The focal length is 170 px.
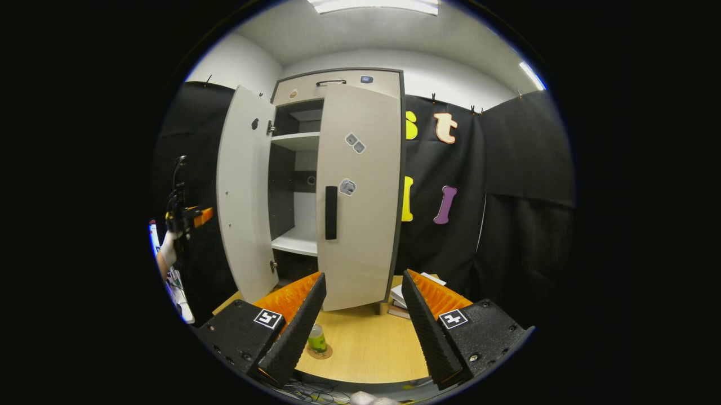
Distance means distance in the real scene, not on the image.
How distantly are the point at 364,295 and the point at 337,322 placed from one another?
8.10 inches

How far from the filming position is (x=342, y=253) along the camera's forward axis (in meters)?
0.513

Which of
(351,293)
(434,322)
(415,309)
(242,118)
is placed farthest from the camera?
(351,293)

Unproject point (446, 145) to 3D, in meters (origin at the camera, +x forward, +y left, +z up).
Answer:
(0.935, -0.572, 0.532)

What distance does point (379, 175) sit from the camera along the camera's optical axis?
47.8 cm

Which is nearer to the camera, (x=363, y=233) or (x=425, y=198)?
(x=363, y=233)

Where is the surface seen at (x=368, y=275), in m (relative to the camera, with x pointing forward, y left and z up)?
(0.550, -0.026, -0.232)

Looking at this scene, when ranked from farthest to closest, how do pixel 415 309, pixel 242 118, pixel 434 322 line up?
pixel 242 118
pixel 415 309
pixel 434 322

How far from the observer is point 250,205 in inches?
19.42

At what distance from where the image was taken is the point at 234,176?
1.247ft

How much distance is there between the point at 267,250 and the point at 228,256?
0.230 metres

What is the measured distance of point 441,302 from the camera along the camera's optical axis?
89 millimetres

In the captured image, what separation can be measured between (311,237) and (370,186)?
0.444 m

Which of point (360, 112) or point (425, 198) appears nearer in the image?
point (360, 112)

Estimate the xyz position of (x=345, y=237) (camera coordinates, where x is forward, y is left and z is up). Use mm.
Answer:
(502, 45, -72)

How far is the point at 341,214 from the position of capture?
0.482 m

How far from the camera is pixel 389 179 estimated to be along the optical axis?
488mm

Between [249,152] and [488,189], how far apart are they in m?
1.400

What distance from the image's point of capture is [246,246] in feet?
1.575

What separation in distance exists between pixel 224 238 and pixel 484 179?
148.4 centimetres

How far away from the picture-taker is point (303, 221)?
2.838ft

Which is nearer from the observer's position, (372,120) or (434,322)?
(434,322)

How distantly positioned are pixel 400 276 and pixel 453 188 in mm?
748
